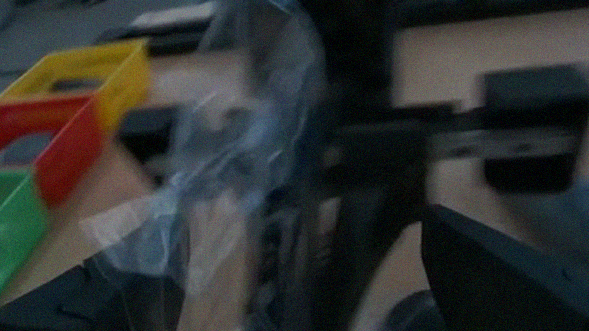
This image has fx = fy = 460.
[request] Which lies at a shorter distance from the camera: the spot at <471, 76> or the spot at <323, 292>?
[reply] the spot at <323, 292>
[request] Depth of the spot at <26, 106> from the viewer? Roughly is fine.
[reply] approx. 49 centimeters
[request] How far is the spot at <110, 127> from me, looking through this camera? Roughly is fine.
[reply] approx. 49 centimeters
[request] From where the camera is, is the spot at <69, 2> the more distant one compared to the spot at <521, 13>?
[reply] yes
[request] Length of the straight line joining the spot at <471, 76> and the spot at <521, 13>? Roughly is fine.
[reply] approx. 13 centimeters
